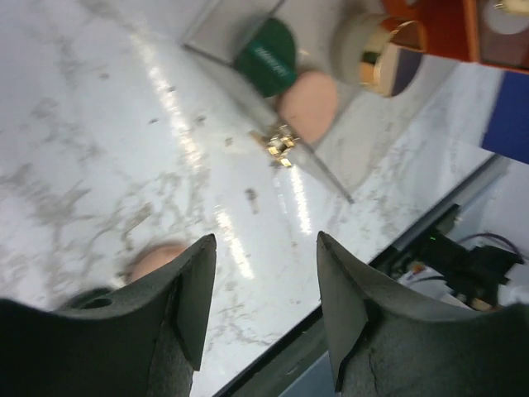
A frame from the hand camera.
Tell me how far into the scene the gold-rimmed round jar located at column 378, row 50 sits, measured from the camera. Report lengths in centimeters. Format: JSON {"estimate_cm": 22.7}
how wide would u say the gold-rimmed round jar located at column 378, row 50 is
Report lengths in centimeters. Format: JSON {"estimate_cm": 7.0}
